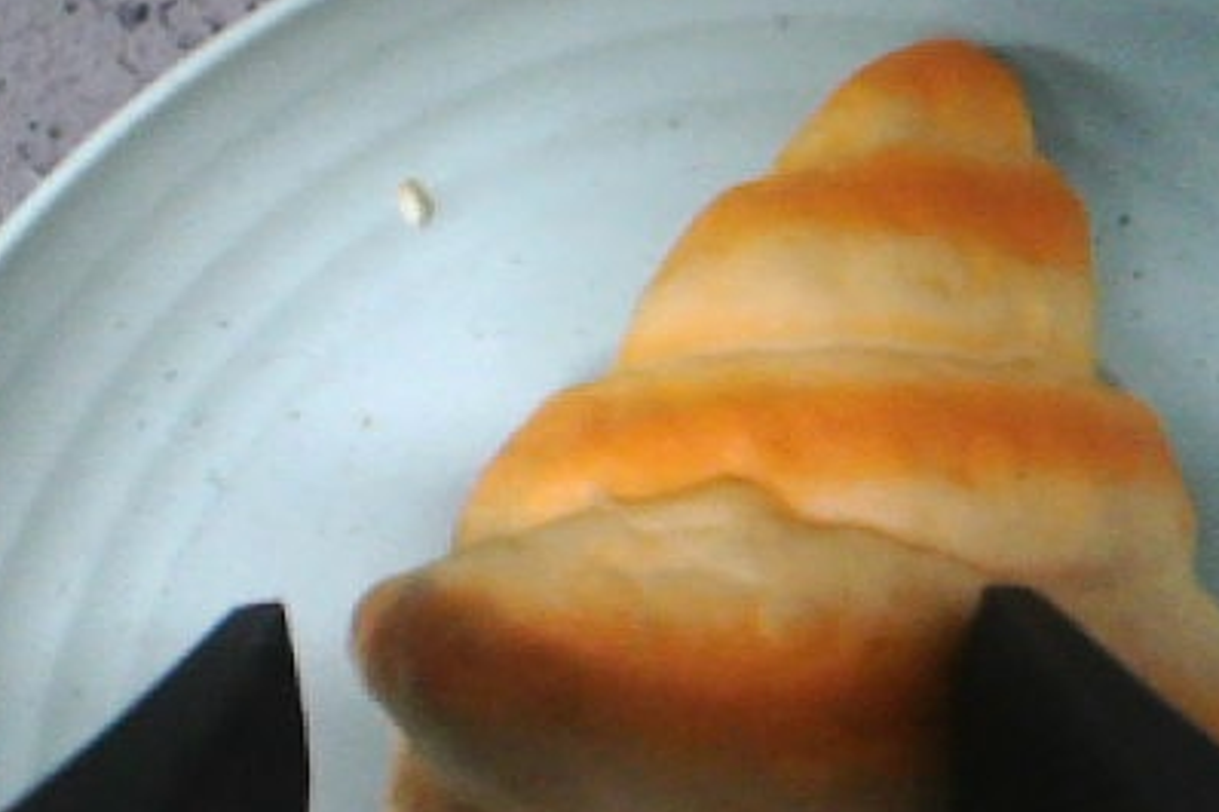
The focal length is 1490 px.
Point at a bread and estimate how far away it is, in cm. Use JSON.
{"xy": [660, 684], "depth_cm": 11.6}
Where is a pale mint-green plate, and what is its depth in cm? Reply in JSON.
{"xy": [209, 387], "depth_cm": 15.8}
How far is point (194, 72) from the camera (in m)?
0.145
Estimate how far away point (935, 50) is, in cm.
15.6
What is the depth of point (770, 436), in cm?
12.8
